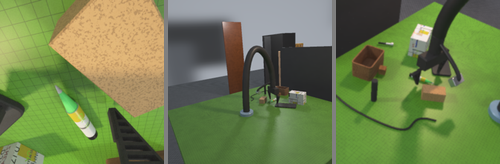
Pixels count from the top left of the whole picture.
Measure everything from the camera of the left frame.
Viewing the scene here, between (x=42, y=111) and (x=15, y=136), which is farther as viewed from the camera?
(x=15, y=136)

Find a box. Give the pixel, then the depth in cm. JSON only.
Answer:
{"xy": [123, 51], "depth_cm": 5.8}

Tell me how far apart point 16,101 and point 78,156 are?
160mm

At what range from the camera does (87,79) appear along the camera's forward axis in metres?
0.114

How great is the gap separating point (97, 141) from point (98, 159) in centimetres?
7.2

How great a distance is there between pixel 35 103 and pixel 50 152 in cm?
13.0

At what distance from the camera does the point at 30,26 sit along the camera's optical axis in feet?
0.273

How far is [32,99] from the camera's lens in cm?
13.0

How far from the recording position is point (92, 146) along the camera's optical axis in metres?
0.203

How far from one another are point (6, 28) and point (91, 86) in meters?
0.079

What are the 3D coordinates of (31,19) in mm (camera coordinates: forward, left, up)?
(80, 31, 39)

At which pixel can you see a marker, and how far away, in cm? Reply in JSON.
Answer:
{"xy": [78, 115], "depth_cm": 12.6}

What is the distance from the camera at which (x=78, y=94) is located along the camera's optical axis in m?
0.126

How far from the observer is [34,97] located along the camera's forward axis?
0.128 metres

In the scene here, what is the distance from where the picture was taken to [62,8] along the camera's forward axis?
7.7 cm

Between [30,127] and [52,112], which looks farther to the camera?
[30,127]

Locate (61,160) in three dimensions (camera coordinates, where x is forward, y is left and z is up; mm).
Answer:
(244, 39, -146)

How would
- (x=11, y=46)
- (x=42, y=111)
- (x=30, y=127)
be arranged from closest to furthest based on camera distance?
(x=11, y=46), (x=42, y=111), (x=30, y=127)

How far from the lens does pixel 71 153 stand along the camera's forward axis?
22.1 cm
